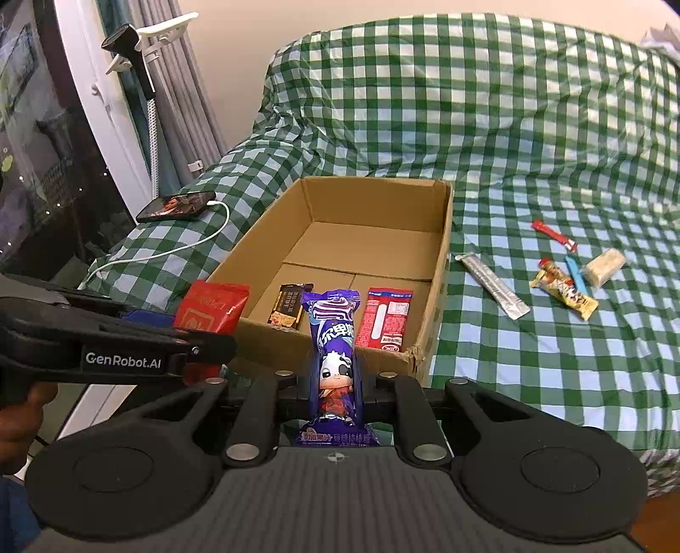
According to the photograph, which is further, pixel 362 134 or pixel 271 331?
pixel 362 134

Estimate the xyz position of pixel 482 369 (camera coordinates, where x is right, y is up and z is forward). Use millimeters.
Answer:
(187, -110, 369)

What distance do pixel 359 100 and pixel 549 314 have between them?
651mm

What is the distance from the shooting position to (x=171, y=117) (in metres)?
0.788

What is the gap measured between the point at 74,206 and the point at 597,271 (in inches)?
73.11

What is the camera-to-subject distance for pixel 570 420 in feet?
0.902

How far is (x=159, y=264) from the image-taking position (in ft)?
1.402

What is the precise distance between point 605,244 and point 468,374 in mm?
432

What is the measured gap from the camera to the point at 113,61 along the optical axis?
1.963ft

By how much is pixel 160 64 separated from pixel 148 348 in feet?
3.188

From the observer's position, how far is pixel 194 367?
16.8 cm

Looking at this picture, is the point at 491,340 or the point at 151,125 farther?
the point at 151,125

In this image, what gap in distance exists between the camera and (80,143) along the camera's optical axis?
82.8cm

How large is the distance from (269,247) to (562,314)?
1.592 feet

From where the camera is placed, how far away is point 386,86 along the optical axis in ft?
2.193

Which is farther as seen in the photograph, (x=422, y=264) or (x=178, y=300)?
(x=422, y=264)

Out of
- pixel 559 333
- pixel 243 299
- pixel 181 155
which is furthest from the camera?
pixel 181 155

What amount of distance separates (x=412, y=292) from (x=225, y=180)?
0.421m

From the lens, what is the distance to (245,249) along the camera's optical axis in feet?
1.517

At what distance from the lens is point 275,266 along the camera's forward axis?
54.1 cm

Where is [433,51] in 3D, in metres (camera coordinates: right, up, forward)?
(0.230, 0.554, 0.581)

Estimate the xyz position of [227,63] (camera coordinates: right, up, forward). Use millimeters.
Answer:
(-392, 792, 891)

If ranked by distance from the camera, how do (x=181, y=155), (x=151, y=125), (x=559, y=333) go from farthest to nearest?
(x=181, y=155) > (x=151, y=125) > (x=559, y=333)
